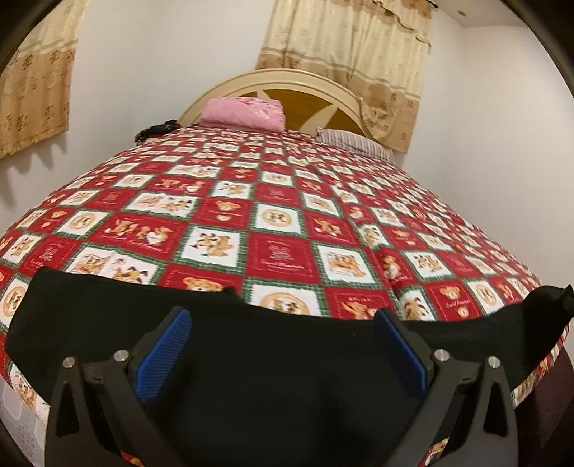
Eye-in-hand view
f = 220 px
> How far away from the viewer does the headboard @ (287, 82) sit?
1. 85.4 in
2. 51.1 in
2. 51.1 in
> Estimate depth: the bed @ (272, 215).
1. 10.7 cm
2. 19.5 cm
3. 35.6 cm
3. 35.6 cm
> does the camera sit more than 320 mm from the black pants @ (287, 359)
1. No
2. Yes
1. No
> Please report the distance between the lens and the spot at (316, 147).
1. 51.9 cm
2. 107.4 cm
2. 107.4 cm
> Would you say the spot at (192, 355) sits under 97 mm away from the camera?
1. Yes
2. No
2. No
